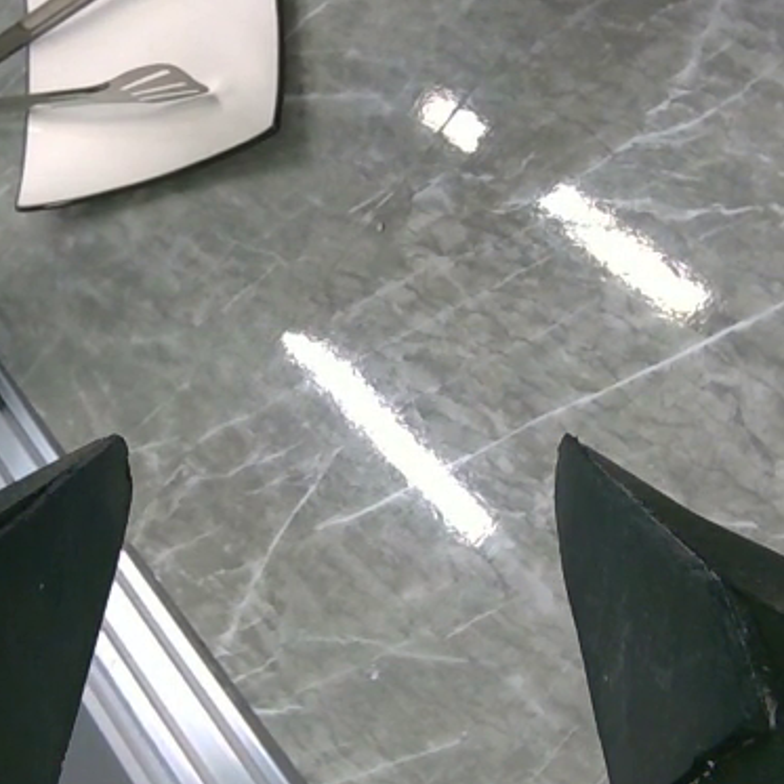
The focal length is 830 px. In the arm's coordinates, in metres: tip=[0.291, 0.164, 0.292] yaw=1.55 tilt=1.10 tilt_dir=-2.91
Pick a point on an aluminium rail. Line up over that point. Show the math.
Aluminium rail: at (162, 700)
Going straight down, the gripper lands at: (621, 479)
Gap right in the image ≈ -0.275 m
Gap up in the image ≈ -0.132 m
Image right, in the arm's axes = (cos(yaw), sin(yaw)) = (cos(1.55), sin(1.55)) = (0.021, 1.000)
Image up, in the arm's axes = (-sin(yaw), cos(yaw)) = (-1.000, 0.021)
Move = gap right × image right + gap up × image up = -0.275 × (0.021, 1.000) + (-0.132) × (-1.000, 0.021) = (0.126, -0.278) m
Goal = tip + move = (0.291, 0.164) + (0.126, -0.278) = (0.417, -0.114) m
Distance to move = √(0.126² + (-0.278)²) = 0.305 m
Lined up already (within 0.02 m)? 0.305 ≥ 0.02, so no
